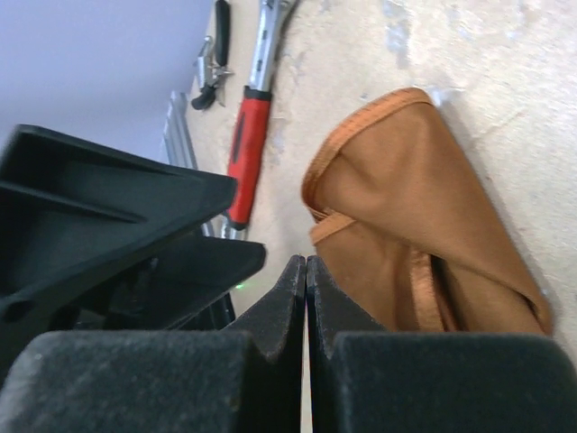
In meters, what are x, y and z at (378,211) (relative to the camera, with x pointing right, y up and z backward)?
(0.034, 0.002, -0.148)

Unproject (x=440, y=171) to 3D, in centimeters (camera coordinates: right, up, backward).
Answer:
(5.2, 1.5, -13.1)

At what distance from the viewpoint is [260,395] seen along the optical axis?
0.046m

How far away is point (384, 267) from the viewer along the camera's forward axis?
157 mm

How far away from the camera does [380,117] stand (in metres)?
0.147

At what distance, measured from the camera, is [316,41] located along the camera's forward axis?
0.780 feet

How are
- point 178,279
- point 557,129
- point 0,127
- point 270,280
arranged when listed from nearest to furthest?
point 557,129 < point 178,279 < point 270,280 < point 0,127

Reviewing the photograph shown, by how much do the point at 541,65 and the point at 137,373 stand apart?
14.1 centimetres

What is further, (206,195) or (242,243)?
(242,243)

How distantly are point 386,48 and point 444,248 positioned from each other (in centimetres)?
10.7

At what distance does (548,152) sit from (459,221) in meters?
0.034

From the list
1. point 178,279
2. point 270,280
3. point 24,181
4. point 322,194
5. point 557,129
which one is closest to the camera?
point 557,129

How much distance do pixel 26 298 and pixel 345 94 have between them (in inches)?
6.61

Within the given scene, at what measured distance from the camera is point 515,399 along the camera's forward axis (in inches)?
1.16

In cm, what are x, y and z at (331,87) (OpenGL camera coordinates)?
(2.5, 7.4, -22.3)

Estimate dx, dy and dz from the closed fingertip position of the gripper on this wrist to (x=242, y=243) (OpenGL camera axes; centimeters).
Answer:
(-3.2, 0.3, -6.9)

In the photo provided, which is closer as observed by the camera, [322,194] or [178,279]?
[322,194]

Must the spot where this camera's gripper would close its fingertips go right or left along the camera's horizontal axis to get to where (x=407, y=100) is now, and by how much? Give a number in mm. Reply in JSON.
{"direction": "right", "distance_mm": 37}

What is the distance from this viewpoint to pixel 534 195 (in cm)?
12.0

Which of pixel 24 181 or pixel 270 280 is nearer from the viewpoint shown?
pixel 24 181

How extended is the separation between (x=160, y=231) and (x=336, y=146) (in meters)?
0.076

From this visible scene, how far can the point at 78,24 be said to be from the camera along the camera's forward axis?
0.441 m

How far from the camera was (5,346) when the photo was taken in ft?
0.421

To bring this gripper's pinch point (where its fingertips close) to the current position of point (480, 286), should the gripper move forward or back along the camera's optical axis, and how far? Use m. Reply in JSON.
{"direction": "back", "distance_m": 0.029}

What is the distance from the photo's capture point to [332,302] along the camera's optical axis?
9.5 cm

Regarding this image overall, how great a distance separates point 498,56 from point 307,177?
0.088m

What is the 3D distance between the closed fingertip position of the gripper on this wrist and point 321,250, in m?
0.040
